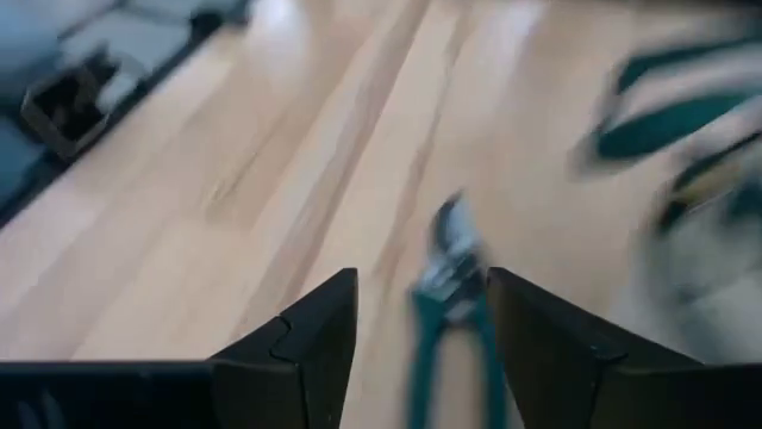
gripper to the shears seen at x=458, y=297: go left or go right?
Confirmed: right.
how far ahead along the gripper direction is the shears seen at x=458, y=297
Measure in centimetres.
That'd be 8.7 centimetres.
